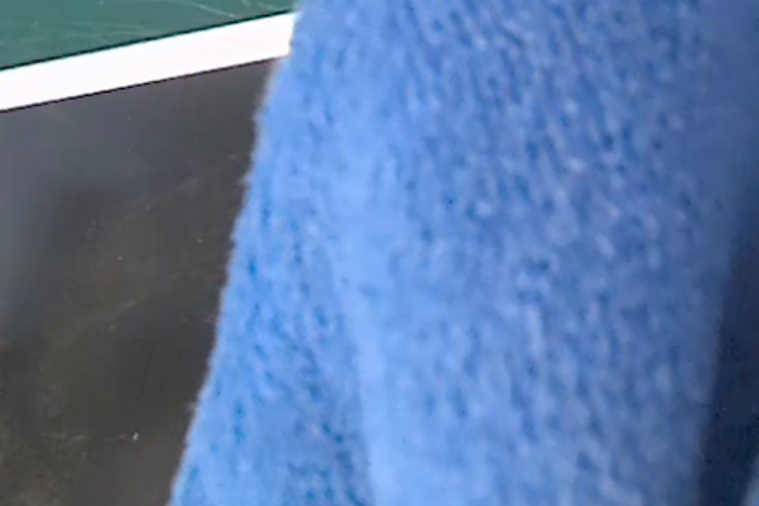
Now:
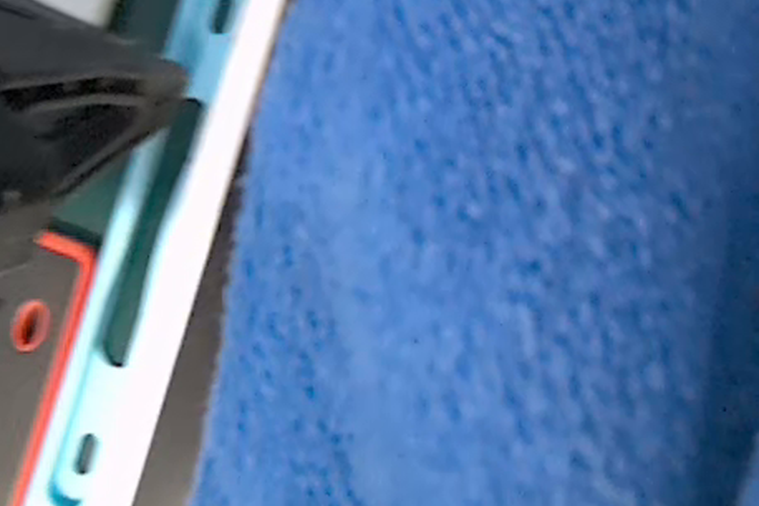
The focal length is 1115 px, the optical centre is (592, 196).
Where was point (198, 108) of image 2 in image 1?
out of view
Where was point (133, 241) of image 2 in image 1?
out of view
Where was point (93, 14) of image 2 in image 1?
out of view
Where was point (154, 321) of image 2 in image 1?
out of view
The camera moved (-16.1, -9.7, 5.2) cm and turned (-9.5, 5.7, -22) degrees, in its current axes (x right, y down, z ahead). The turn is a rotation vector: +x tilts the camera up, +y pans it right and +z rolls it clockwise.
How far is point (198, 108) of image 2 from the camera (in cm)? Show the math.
In image 1: out of view, so can't triangulate
Depth ~ 26.9 cm
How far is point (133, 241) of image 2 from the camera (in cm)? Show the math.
In image 1: out of view, so can't triangulate
Depth ~ 26.7 cm
